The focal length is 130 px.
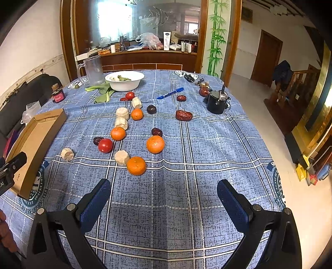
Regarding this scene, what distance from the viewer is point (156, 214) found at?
6.81 inches

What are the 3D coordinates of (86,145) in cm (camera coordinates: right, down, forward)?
(-18.4, 0.6, 26.4)

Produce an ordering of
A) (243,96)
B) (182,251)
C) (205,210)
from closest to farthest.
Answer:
(182,251) < (205,210) < (243,96)

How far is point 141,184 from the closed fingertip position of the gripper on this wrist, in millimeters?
95

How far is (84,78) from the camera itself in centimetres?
57.5

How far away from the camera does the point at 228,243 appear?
0.133 meters

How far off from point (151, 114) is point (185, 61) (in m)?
0.763

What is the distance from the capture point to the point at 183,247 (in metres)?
0.136

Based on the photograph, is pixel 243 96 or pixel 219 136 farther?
pixel 243 96

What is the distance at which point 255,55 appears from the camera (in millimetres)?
2613

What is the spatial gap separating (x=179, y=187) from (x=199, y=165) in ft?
0.196

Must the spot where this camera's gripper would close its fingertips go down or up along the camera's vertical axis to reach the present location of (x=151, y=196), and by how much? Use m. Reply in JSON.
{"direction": "down", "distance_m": 0.051}

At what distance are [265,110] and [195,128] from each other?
103.70 inches

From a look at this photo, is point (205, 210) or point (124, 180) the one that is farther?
point (124, 180)

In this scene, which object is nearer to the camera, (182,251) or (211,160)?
(182,251)

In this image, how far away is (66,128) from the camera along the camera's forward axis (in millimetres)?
302

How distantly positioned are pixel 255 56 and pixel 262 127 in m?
3.169

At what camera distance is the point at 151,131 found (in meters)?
0.288

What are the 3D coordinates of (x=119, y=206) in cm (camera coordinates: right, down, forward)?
(-7.2, 10.3, 17.9)

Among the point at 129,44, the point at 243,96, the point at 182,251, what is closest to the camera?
the point at 182,251

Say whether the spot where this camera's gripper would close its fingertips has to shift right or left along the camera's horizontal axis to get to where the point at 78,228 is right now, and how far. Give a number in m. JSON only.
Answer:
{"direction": "left", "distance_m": 0.046}

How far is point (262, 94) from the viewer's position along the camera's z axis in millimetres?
2504

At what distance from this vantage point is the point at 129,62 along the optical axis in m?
0.875

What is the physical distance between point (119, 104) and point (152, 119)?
131 millimetres

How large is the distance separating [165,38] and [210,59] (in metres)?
0.427

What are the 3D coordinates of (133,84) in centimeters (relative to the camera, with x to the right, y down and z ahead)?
(-11.0, -21.1, 41.8)

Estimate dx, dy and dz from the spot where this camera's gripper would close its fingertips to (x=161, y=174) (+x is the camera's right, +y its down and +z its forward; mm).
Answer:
(-6, 20, 93)
